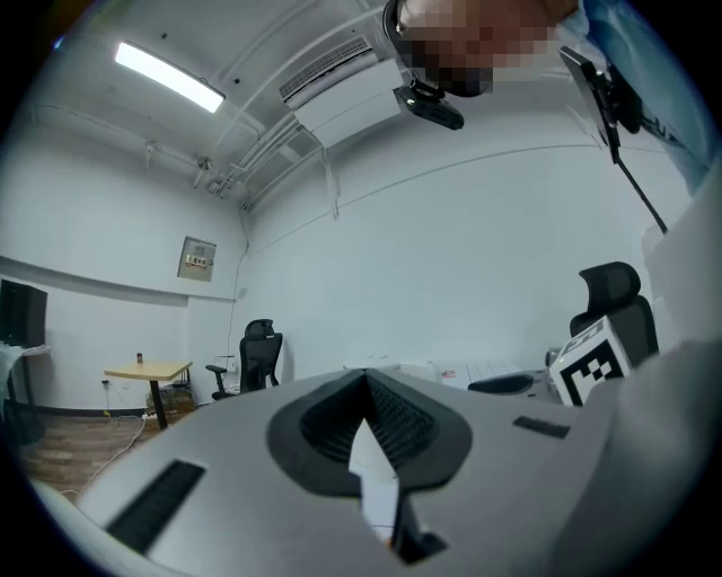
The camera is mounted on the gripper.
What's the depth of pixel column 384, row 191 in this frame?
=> About 1.27 m
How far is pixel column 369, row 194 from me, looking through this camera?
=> About 1.33 m
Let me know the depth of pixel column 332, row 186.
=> About 1.51 m
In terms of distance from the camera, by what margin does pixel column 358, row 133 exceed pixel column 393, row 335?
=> About 0.44 m
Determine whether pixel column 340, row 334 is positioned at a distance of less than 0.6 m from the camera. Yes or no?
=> No
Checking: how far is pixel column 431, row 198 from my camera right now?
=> About 1.08 m
